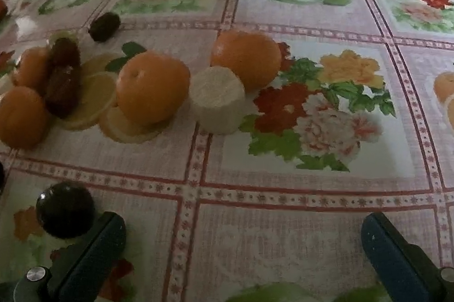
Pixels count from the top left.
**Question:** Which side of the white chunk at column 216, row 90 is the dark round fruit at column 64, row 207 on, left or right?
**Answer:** left

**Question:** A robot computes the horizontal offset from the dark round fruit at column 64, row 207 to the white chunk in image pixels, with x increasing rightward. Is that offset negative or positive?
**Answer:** positive

